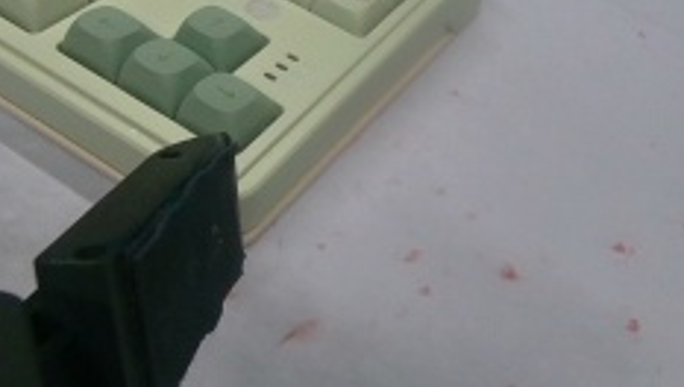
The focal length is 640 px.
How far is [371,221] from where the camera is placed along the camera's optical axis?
0.577ft

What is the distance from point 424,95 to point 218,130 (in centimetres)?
8.4

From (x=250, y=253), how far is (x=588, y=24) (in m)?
0.182

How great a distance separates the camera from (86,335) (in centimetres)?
6.9

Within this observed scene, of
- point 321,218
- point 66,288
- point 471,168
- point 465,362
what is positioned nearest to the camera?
point 66,288

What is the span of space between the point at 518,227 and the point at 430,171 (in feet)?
0.102

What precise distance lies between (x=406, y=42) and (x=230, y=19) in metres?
0.054

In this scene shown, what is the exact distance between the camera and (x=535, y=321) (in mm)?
164

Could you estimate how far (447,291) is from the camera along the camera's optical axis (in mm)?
166

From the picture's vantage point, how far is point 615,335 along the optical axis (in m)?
0.165

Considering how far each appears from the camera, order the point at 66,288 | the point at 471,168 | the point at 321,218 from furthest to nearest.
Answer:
the point at 471,168, the point at 321,218, the point at 66,288

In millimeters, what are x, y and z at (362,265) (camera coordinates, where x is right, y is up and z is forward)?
(6, -19, 167)

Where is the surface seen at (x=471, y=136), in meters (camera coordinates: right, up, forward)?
(0.043, 0.019, 0.204)

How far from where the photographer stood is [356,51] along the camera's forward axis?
0.597 feet

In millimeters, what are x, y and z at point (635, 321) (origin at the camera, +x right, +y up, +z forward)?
(81, -35, 169)

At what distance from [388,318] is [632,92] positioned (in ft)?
0.478

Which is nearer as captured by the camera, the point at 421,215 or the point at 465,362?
the point at 465,362

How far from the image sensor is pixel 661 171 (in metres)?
0.208

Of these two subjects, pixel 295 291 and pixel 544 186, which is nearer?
pixel 295 291

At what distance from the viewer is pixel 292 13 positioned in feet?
0.615

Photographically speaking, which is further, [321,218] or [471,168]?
[471,168]

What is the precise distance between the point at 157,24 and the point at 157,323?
124 millimetres

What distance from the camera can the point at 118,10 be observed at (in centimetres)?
17.0
